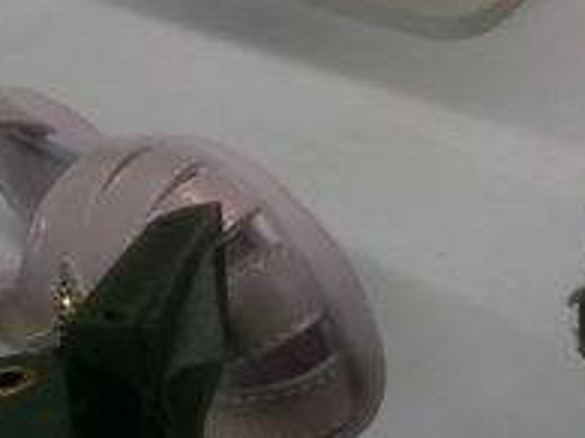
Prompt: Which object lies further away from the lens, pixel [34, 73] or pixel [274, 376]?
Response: pixel [34, 73]

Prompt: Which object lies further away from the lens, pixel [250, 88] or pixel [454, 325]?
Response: pixel [250, 88]

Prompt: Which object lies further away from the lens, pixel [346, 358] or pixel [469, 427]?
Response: pixel [469, 427]

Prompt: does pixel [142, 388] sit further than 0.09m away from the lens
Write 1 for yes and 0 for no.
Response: 0

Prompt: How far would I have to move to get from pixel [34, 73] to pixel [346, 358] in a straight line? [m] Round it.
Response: 0.26m

